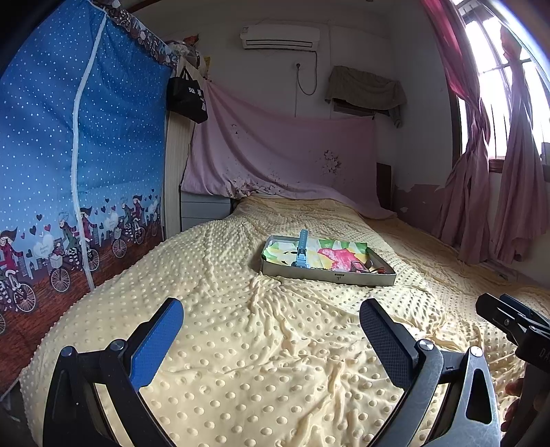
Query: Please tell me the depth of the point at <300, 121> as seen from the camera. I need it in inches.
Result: It's 68.8 inches away.
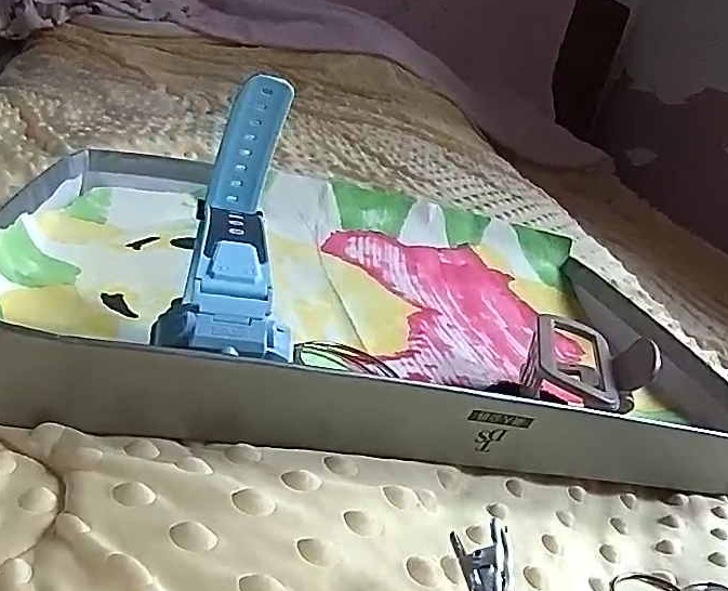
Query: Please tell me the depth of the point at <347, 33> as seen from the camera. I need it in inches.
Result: It's 47.9 inches away.
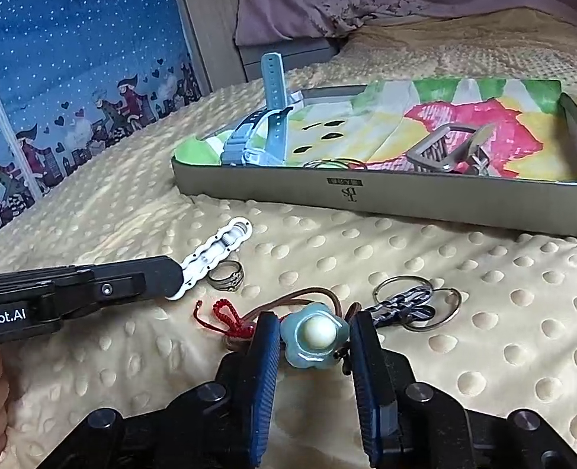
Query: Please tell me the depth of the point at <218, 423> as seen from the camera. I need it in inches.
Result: It's 2.8 inches away.
